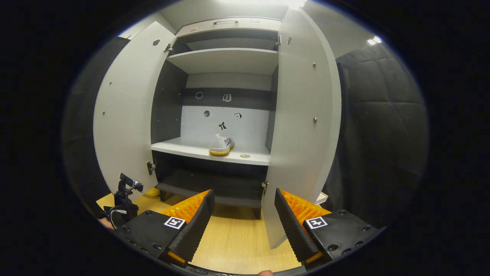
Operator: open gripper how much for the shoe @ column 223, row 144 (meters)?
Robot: approximately 0.066 meters
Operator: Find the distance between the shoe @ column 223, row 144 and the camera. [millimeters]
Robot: approximately 399 millimeters
